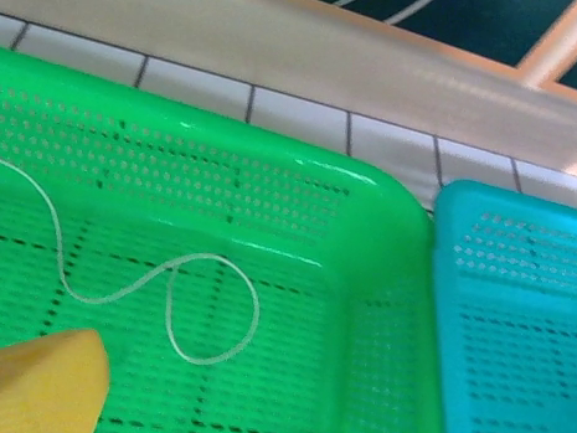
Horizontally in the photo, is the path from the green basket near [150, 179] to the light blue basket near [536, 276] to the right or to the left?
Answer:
right
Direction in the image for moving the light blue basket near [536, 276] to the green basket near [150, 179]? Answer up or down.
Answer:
up
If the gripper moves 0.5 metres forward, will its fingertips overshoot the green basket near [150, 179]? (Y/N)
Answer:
Y
